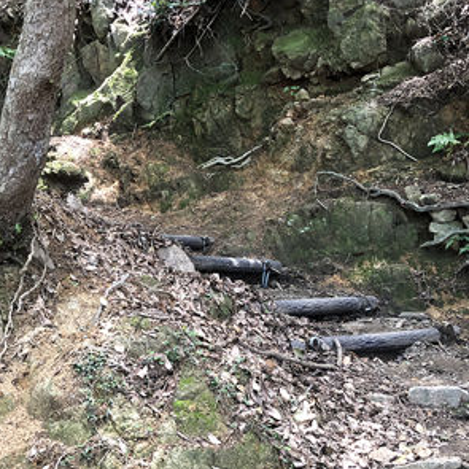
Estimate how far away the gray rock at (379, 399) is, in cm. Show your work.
Edge pixels: (366, 396), (395, 402)
Real size ≈ 33.5 cm
Apparent size = √((395 − 366)² + (402 − 396)²) = 30 px
Focal length ≈ 540 px
Depth = focal length × real size / apparent size = 540 × 33.5 / 30 = 603.0 cm
